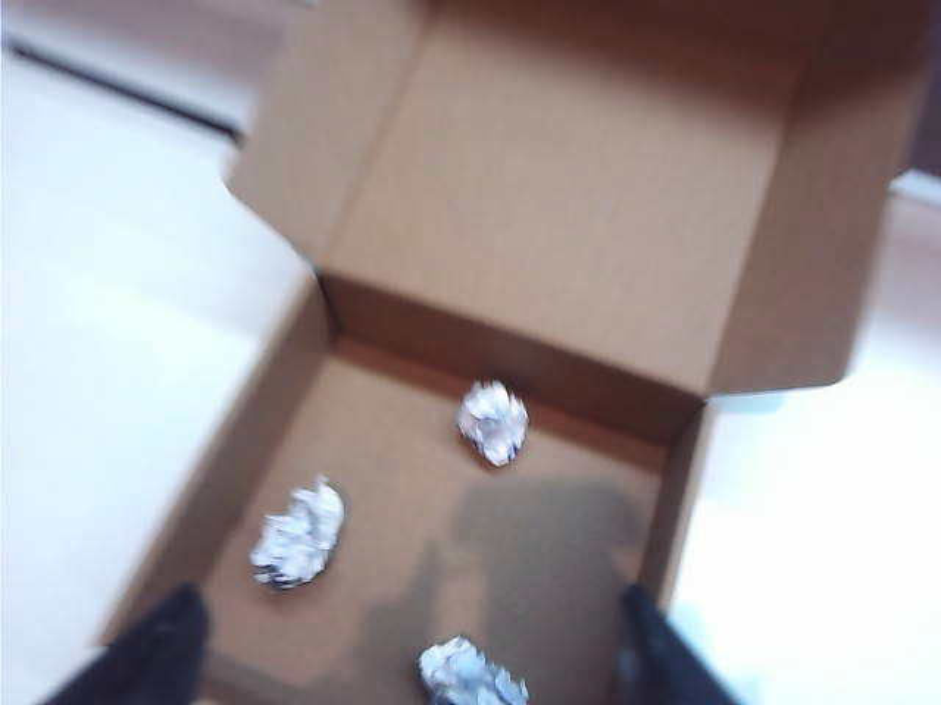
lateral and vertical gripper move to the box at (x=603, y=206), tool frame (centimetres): right: 7 / down: 3
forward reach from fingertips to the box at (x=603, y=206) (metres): 0.27
